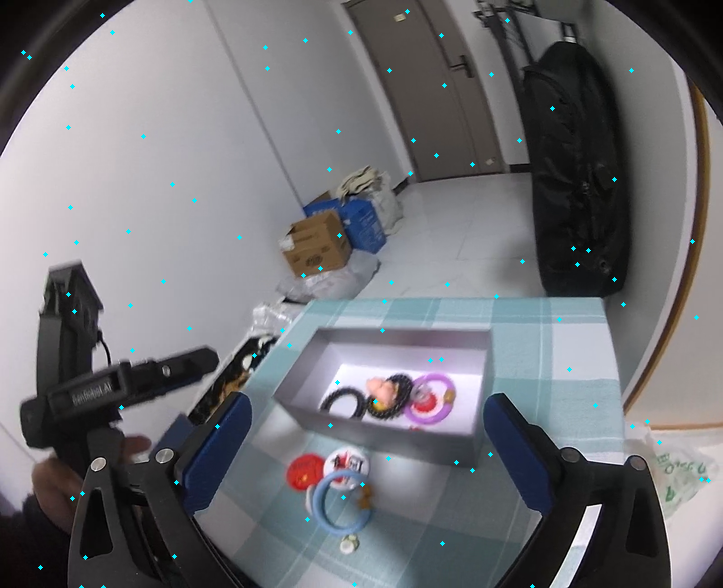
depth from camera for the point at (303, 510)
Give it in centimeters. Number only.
19.7

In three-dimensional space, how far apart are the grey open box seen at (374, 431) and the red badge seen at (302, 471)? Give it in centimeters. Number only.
9.7

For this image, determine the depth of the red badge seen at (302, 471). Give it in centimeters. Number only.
22.6

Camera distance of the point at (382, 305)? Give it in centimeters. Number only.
39.7

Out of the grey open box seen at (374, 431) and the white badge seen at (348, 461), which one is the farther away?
white badge

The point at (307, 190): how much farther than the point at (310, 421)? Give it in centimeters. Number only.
117.1

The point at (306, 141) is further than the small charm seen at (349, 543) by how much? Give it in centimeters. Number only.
119.2

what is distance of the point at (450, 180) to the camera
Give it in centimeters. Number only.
218.1

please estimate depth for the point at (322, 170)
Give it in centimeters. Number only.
149.2

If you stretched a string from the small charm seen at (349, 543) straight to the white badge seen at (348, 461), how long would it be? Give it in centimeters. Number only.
7.8

